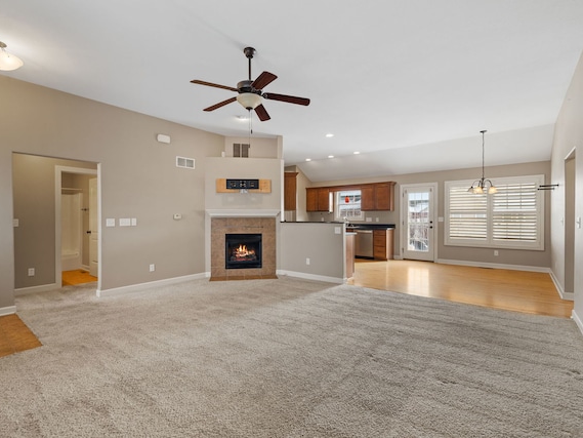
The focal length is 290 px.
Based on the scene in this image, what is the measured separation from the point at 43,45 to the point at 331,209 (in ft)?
27.1

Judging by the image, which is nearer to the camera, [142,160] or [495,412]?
[495,412]

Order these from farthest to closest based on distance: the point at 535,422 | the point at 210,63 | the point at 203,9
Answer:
the point at 210,63 → the point at 203,9 → the point at 535,422

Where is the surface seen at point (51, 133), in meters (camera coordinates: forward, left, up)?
(4.10, 3.38, 1.20)

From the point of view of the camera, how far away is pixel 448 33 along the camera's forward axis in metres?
2.84

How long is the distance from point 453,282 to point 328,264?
8.00ft

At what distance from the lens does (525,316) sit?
3740mm

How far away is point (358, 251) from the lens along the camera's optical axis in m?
9.32

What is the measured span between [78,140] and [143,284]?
2.52 m

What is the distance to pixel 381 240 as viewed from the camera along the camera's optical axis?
8.81m

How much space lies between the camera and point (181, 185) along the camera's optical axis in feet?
18.6

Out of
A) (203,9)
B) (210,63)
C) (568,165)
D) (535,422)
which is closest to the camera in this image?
(535,422)

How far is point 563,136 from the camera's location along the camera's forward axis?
4563mm

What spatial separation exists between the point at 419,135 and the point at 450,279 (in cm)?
310

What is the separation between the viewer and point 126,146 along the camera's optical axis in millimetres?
4875

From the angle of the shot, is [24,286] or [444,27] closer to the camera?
[444,27]

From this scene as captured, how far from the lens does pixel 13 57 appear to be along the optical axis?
2.82 m

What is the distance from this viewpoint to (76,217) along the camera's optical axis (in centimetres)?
681

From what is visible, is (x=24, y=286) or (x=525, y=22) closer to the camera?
(x=525, y=22)

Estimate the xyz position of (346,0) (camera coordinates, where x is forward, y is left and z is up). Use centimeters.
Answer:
(241, -45, 178)

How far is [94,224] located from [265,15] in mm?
5820

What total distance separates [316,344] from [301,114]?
376cm

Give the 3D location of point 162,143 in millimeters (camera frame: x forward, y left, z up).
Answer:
(5376, 2379, 1394)
